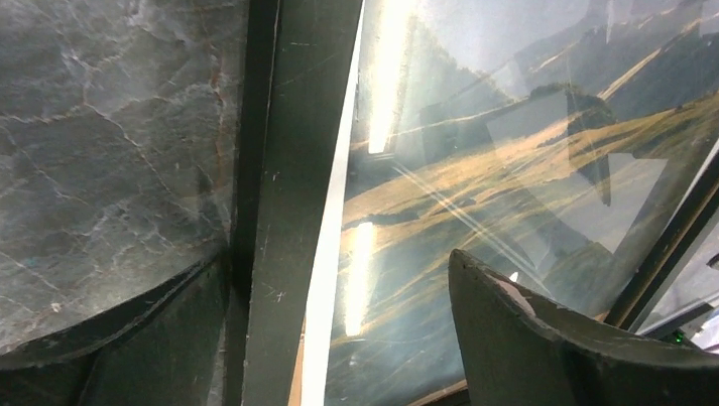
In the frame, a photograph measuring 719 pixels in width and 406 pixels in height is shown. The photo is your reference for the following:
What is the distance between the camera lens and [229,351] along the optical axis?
169mm

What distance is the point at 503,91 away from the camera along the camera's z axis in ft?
0.568

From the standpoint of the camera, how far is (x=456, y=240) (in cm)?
21.3

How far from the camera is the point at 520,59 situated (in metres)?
0.169

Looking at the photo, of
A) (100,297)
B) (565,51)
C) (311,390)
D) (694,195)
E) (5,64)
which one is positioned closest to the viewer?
(5,64)

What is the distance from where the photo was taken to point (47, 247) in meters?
0.118

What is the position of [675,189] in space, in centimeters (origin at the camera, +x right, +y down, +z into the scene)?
(22.1, -0.9, 31.2)

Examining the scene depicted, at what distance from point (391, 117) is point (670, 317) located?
521 millimetres

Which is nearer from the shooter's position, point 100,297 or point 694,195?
point 100,297

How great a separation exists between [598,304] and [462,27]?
0.306 meters

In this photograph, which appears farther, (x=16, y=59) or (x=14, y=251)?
(x=14, y=251)

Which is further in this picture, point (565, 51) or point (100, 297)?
point (565, 51)

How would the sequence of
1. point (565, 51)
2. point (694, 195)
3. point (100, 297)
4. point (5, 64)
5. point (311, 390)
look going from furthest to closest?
point (694, 195) > point (311, 390) > point (565, 51) > point (100, 297) > point (5, 64)

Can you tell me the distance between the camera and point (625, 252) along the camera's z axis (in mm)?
331

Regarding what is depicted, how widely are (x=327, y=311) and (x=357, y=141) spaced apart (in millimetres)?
82

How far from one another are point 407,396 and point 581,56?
218mm

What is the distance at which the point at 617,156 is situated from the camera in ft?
0.808

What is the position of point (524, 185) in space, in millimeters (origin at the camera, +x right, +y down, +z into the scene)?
(81, -8, 217)

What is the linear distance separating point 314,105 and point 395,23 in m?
0.036

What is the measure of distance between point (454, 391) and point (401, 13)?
10.63 inches

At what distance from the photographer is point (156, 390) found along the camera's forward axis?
3.43 inches

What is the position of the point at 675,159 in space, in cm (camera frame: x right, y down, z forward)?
(20.2, -2.8, 28.5)

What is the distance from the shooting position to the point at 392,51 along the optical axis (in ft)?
0.453
